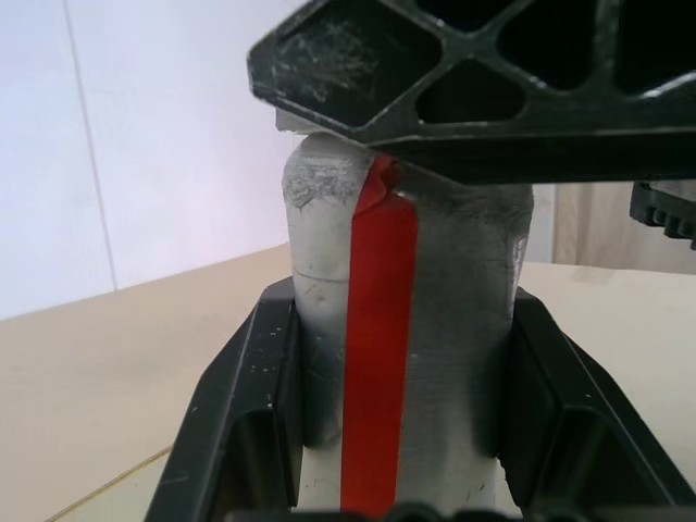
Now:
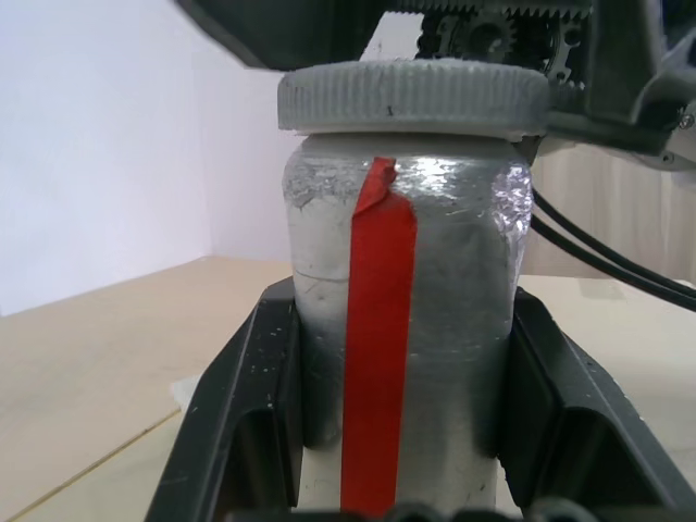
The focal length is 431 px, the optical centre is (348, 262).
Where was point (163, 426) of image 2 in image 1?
hidden
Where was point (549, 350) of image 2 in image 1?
on the gripper
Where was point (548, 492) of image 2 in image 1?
on the gripper
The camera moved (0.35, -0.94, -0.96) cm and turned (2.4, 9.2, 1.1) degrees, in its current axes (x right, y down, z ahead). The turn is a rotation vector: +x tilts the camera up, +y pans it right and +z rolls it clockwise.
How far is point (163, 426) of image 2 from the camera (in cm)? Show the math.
Match in image 1: hidden, so can't triangulate
Depth by eye: about 31.4 cm
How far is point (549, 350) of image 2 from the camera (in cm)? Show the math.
Match in image 1: it moves with the camera, so can't triangulate
Depth by eye: about 6.6 cm
